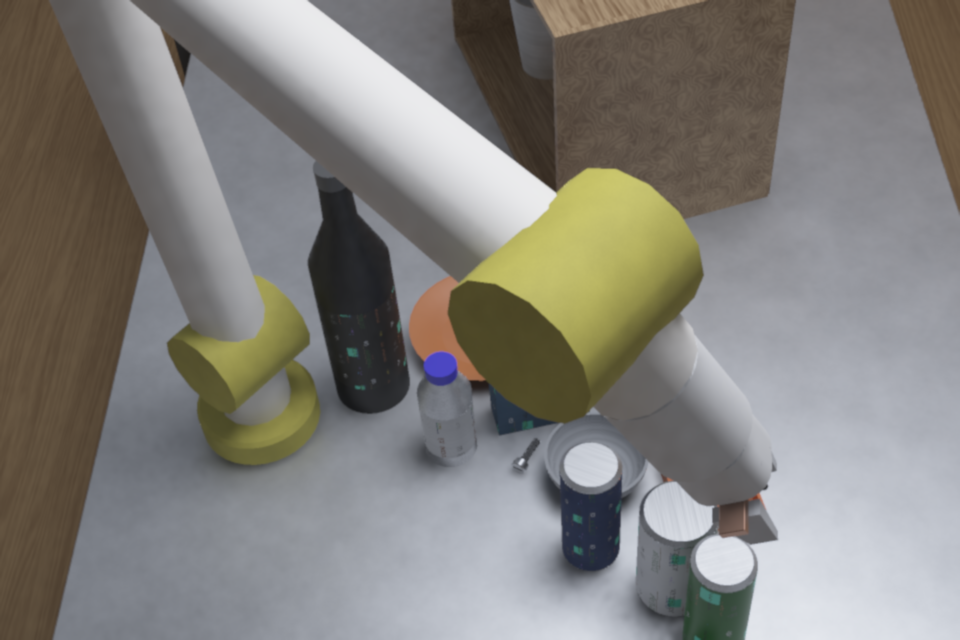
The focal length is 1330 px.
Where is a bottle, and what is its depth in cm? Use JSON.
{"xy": [357, 303], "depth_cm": 121.6}
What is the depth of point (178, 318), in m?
1.442
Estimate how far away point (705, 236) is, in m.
1.473
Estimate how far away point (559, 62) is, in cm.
127.5
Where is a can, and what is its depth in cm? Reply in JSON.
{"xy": [668, 546], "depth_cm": 108.3}
